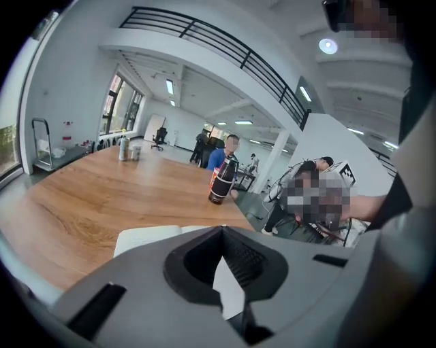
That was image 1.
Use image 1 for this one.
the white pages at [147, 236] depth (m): 0.2
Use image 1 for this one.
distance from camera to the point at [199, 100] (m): 3.8
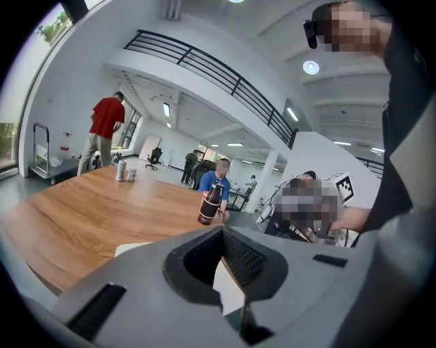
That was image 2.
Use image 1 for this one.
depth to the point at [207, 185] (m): 0.7
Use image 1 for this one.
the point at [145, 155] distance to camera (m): 0.8
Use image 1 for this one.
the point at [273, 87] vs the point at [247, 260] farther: point at [273, 87]
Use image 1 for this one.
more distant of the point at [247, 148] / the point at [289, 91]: point at [247, 148]
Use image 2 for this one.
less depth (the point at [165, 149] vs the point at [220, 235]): point at [220, 235]
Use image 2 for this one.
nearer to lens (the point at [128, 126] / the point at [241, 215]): point at [241, 215]
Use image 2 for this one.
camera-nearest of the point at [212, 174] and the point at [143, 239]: point at [143, 239]
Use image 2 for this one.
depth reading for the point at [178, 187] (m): 1.0
